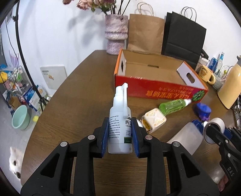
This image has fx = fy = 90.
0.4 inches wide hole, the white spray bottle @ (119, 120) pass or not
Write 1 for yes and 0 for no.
0

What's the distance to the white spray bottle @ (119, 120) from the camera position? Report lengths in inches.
4.0

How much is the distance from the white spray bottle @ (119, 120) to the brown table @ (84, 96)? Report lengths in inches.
7.4

